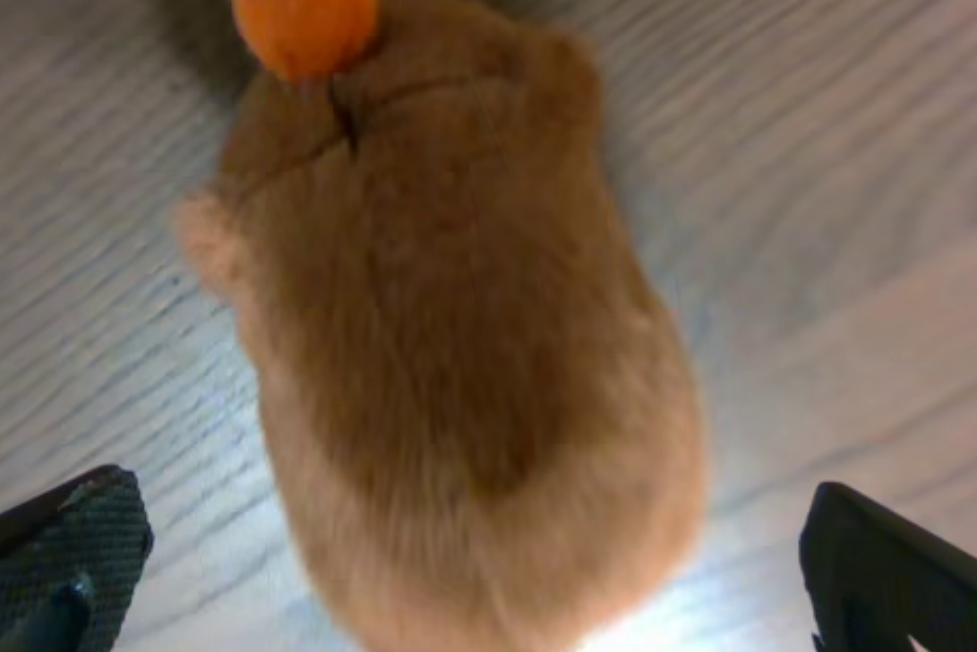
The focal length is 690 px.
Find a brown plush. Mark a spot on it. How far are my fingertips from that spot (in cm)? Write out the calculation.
Where the fingertips would meet: pixel (461, 532), depth ≈ 9.5 cm
Brown plush: pixel (400, 228), depth ≈ 8.7 cm
Ahead = object depth - fingertip depth = 8.7 - 9.5 = -0.8 cm
Right of the fingertips ≈ -0.8 cm
Down from the fingertips ≈ -4.1 cm
Straight-line distance = sqrt(ahead^2 + right^2 + down^2) = sqrt((-0.8)^2 + (-0.8)^2 + (-4.1)^2) = 4.3 cm
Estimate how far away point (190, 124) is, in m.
0.142
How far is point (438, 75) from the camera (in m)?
0.095
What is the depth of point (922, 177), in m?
0.169
